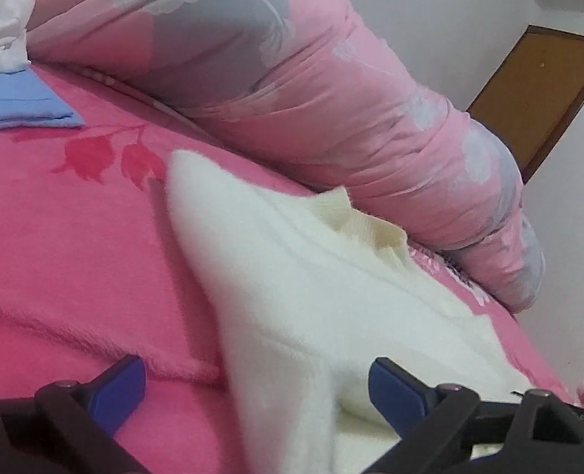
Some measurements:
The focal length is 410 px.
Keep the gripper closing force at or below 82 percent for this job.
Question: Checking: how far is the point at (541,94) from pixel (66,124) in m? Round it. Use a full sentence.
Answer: The real-world distance between the point at (541,94) and pixel (66,124) is approximately 2.53 meters.

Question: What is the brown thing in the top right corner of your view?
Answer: A brown wooden panel with a darker edge

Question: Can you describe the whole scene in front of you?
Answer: A white cloth lies on a bright pink bedspread, with a large pink and grey bundle of bedding behind it. Two gripper fingers with blue pads reach in from the bottom of the view. A bit of blue fabric is at the left, and a pale wall and some brown wood are at the right.

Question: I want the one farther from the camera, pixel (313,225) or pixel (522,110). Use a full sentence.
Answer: Of the two, pixel (313,225) and pixel (522,110), the farther is pixel (522,110).

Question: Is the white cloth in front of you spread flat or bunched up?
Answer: Bunched up and raised in folds

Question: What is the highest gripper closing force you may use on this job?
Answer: The closing force may go up to 82 percent.

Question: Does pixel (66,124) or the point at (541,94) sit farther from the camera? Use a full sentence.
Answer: Of pixel (66,124) and the point at (541,94), the one farther from the camera is the point at (541,94).

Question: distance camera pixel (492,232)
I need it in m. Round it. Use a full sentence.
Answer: The range from the camera to pixel (492,232) is 0.80 meters.

